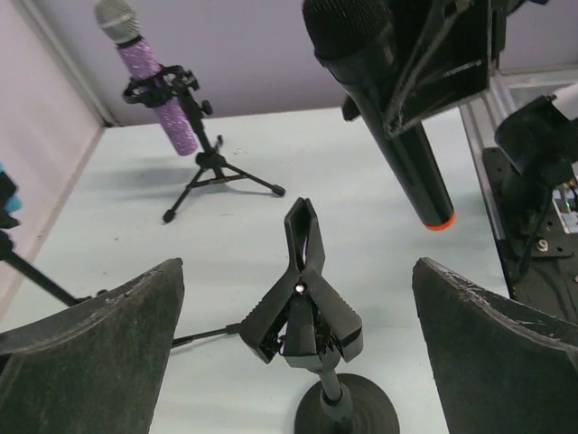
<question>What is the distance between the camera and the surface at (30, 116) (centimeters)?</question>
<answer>69.0</answer>
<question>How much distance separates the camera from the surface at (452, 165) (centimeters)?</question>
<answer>59.9</answer>
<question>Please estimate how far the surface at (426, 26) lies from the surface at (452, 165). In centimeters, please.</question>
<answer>41.3</answer>
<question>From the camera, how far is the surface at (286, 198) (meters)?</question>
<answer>0.619</answer>
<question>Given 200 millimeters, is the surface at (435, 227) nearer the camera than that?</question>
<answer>nope</answer>
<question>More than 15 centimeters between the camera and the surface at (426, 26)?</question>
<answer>yep</answer>
